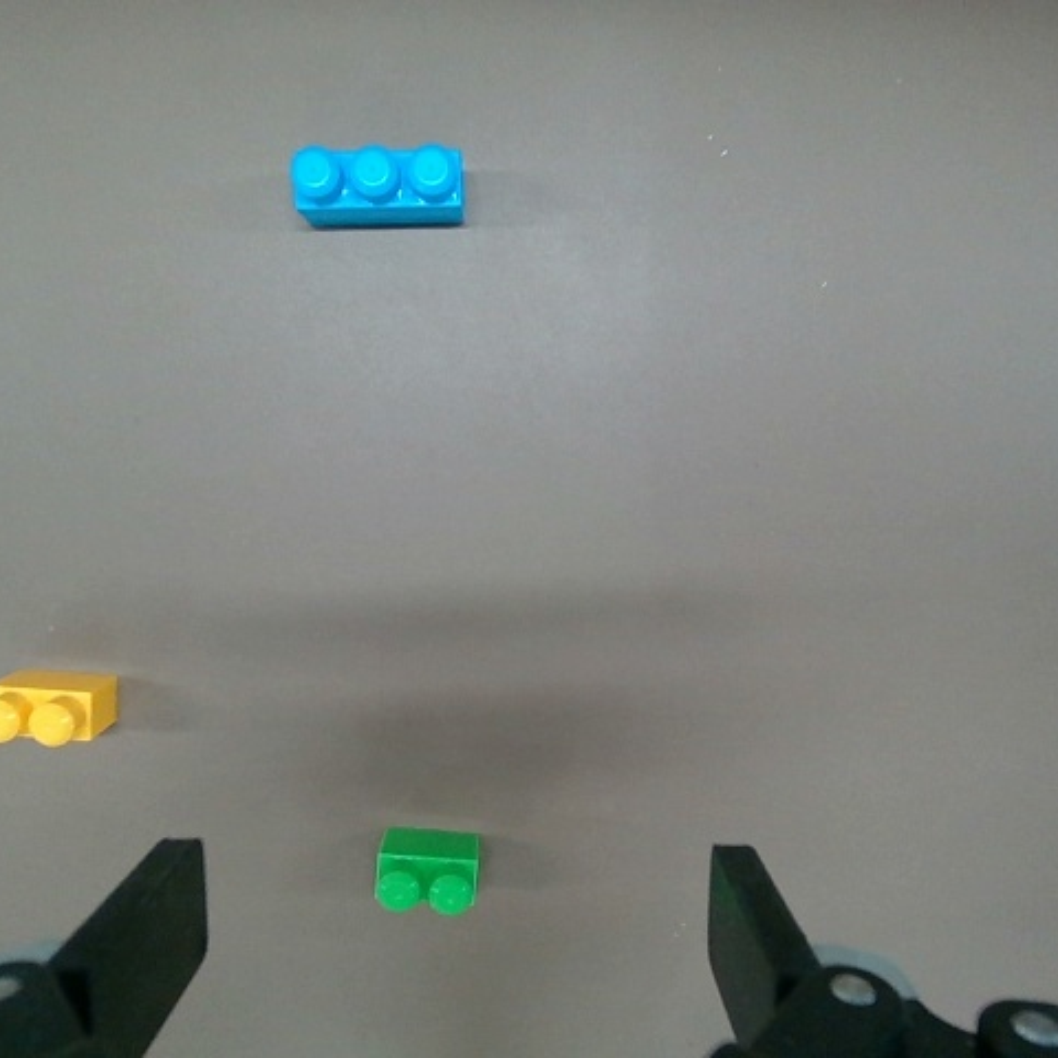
Operator: To get the yellow block at 49,706 centred in the shot as soon as possible, should the camera turn right or left?
(A) left
(B) right
Robot: A
Operator: If the blue three-stud brick at 378,186 were turned to face the yellow block at 49,706, would it be facing to the right or left in the photo?
(A) right
(B) left
Robot: B
